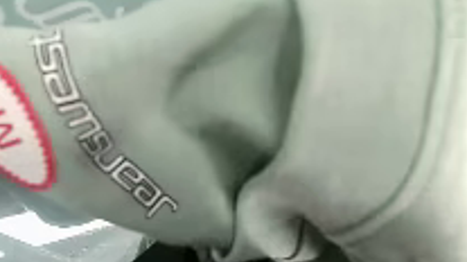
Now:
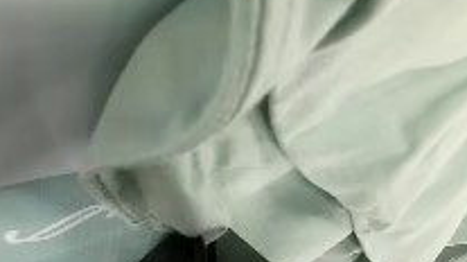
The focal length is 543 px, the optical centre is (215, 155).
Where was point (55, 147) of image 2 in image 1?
out of view
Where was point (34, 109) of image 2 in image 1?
out of view
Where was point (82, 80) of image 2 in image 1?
out of view
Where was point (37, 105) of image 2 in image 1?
out of view
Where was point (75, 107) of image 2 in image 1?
out of view
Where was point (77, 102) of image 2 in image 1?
out of view
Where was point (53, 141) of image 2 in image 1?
out of view
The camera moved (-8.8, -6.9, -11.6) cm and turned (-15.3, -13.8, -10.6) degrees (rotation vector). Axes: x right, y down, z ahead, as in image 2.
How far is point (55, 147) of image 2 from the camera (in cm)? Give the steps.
Match in image 1: out of view, so can't triangulate
Depth ~ 13.1 cm
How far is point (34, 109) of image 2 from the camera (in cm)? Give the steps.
Match in image 1: out of view, so can't triangulate
Depth ~ 12.1 cm
